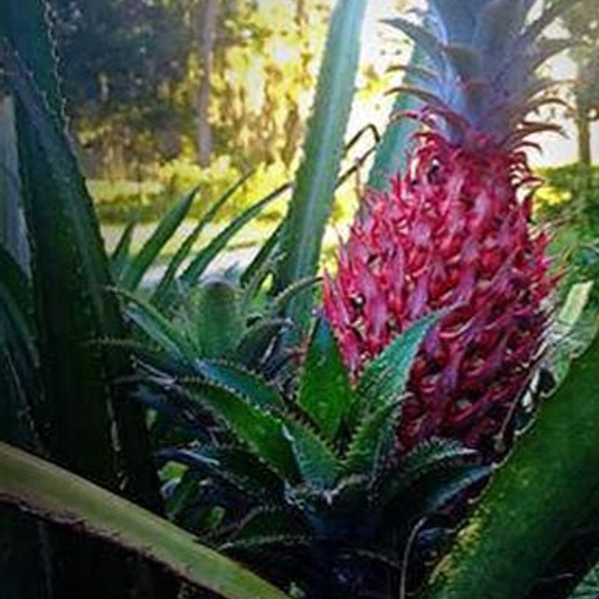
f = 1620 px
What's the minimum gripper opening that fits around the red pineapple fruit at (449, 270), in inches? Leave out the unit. 5
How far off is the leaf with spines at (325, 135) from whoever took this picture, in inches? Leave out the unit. 41
